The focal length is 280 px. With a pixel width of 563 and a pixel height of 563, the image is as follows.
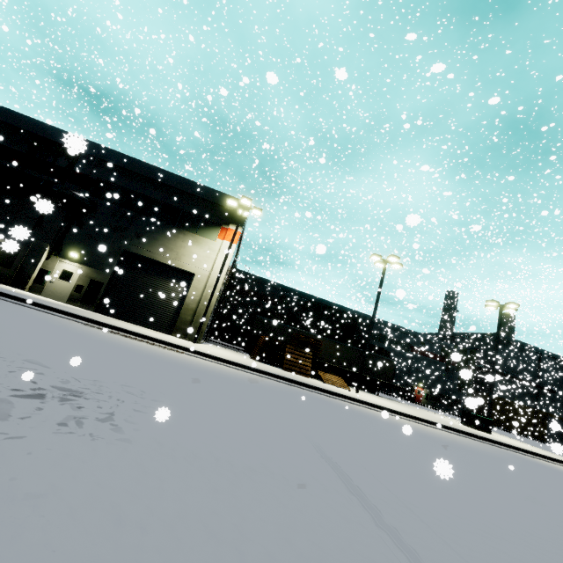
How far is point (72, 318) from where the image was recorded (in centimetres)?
1212

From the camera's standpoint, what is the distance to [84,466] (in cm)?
223

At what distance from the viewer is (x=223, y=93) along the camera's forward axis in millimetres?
5707

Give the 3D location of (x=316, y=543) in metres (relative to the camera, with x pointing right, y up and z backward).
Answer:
(0.27, -2.04, -2.19)

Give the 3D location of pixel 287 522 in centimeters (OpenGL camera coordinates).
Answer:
(5, -201, -235)

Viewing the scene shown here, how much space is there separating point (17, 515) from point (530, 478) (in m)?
11.9

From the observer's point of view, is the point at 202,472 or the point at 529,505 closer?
the point at 202,472

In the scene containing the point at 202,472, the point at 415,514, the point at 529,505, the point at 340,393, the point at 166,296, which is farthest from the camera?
the point at 166,296

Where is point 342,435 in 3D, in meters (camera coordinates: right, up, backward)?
(1.36, -3.43, -6.28)

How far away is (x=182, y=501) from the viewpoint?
2176 millimetres

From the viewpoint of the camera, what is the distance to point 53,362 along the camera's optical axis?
4832mm

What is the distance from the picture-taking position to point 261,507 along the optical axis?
8.01 ft

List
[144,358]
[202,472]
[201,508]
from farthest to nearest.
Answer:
[144,358], [202,472], [201,508]

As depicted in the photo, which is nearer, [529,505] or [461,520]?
[461,520]

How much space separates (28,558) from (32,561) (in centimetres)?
3

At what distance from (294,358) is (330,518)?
17.1m

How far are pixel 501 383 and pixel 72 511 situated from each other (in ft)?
213

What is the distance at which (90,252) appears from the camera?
1866cm

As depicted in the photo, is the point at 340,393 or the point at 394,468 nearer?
the point at 394,468

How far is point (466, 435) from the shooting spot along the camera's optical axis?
49.9ft

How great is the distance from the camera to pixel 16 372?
3.80 meters

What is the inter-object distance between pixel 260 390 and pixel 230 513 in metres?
7.05

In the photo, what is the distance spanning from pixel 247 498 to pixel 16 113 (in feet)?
90.0
